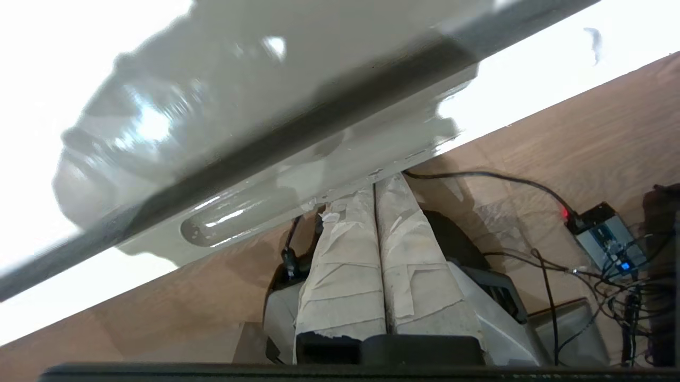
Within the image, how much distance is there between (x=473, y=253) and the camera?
2.753ft

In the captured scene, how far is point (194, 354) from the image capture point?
1200 millimetres

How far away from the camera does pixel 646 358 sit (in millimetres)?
988
